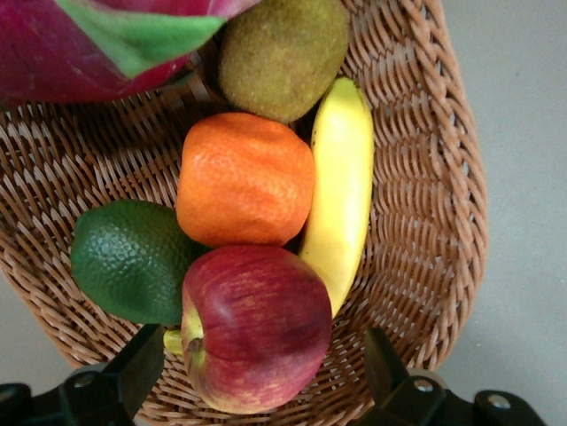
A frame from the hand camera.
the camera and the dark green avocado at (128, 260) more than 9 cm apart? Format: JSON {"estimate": true}
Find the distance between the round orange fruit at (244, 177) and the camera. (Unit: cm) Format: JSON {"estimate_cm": 14.8}
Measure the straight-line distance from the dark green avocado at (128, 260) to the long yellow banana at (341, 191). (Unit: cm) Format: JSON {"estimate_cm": 10.8}
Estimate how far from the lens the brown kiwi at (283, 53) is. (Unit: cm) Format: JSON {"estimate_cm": 15.1}
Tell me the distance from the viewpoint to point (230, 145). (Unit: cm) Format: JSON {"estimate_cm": 14.9}
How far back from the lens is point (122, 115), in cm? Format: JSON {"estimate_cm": 20.3}
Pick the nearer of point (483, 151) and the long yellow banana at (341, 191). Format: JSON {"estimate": "long yellow banana at (341, 191)"}
